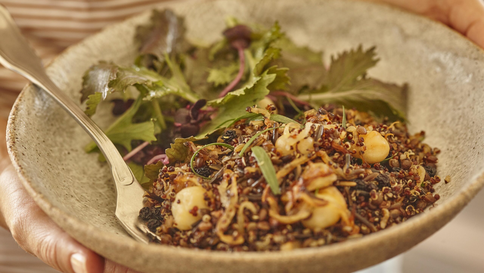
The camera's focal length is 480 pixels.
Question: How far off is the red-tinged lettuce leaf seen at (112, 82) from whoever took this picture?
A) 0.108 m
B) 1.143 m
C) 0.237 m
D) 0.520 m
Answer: C

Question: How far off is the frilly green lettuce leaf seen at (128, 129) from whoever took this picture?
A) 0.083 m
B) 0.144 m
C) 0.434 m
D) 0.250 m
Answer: D

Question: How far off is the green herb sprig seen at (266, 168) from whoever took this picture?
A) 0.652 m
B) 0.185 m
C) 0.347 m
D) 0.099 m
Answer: B

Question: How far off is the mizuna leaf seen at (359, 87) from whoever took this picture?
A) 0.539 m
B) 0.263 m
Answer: B

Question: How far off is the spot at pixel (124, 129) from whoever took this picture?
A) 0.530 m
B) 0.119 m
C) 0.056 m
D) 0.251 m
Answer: D

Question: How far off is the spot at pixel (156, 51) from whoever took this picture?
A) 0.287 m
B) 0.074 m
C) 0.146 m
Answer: A

